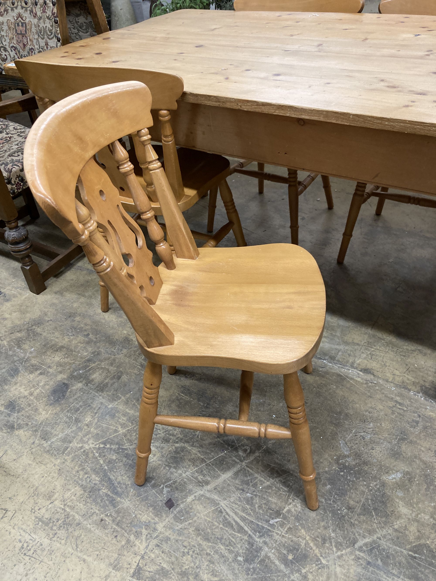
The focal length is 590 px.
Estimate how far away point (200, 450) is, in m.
1.384
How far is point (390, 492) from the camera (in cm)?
127.4
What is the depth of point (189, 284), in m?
1.220
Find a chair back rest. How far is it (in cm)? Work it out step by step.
Location: (101, 199)
Endpoints: (71, 97), (161, 343)
Apparent span = sqrt((161 - 71)^2 + (343 - 97)^2) = 262 px
Physical span ≈ 45.3 cm
Depth = focal length * physical span / apparent span = 590 * 45.3 / 262 = 102.0 cm
